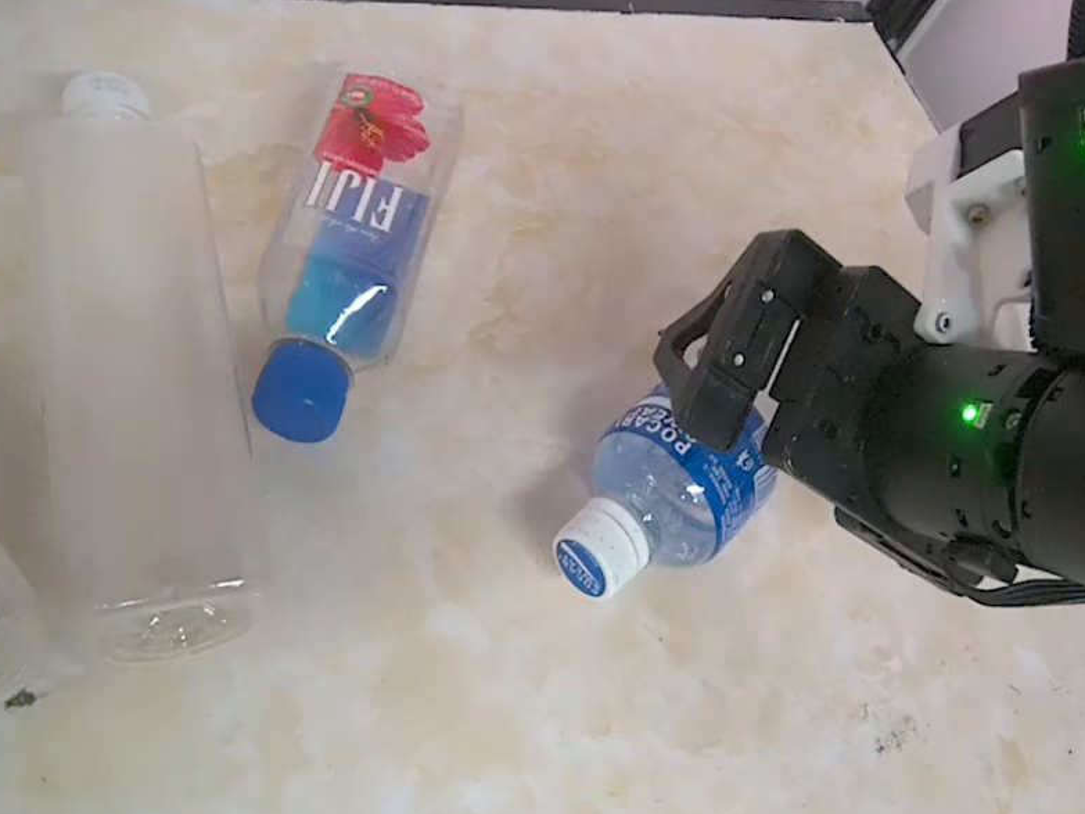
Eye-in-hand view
1. Horizontally in the camera view, the space between the white cap seen at 607,540 and the blue-labelled bottle seen at 340,269 lies on which side of the blue-labelled bottle seen at 340,269, right or left?
right
2. Would tapping the blue-labelled bottle seen at 340,269 from the right move it closer to the middle of the image?
no
3. If a horizontal line swept down the image from its top edge, which would it touch first, the white cap seen at 607,540 or the red flower seen at 376,131?
the red flower
4. If I drag the white cap seen at 607,540 straight away from the red flower seen at 376,131, which way does it move in the image, left or right?
right
